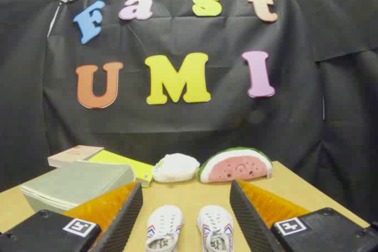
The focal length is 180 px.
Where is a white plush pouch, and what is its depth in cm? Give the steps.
Location: (175, 168)
Opposite edges: (151, 170), (200, 165)
Size in pixels = √((200 - 151)² + (170 - 165)²) = 49 px
Real size ≈ 18.1 cm
Depth = focal length · real size / size in pixels = 180 · 18.1 / 49 = 66.5 cm
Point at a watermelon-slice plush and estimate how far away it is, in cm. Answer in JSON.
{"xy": [236, 164], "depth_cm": 59.7}
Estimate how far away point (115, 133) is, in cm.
93.0
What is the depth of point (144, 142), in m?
0.923
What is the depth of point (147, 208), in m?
0.430
